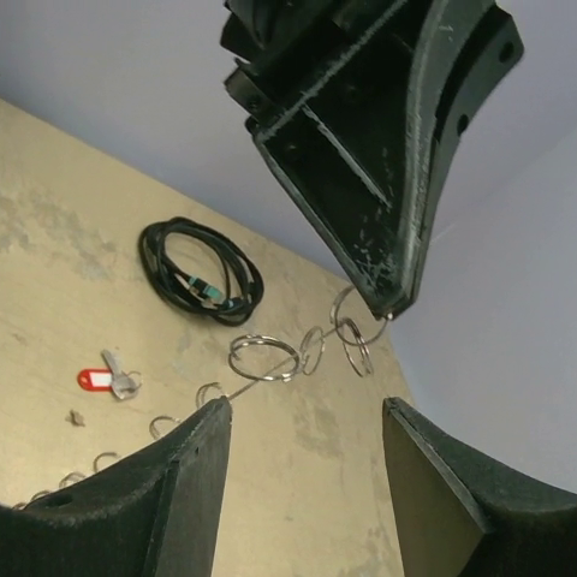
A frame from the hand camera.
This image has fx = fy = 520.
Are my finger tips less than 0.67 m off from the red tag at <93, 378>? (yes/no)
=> Yes.
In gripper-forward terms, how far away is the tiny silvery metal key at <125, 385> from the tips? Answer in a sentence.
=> The forward distance from the fingertips along the gripper's axis to the tiny silvery metal key at <125, 385> is 191 mm.
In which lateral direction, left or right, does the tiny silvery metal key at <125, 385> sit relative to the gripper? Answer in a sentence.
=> To grasp the tiny silvery metal key at <125, 385>, the jaws have to slide left.
